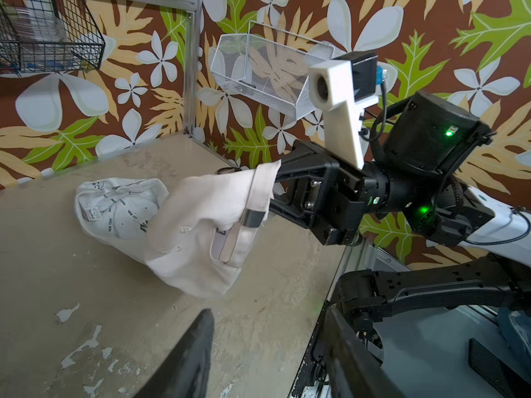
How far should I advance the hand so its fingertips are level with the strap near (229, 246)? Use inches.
about 3.5 in
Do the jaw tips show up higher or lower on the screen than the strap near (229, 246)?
lower
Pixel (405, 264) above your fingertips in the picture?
yes
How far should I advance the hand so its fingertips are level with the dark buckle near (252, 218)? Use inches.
about 3.6 in
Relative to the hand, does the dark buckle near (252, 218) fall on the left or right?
left
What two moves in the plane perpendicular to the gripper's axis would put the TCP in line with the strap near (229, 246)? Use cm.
3.5 cm left, 3.5 cm down
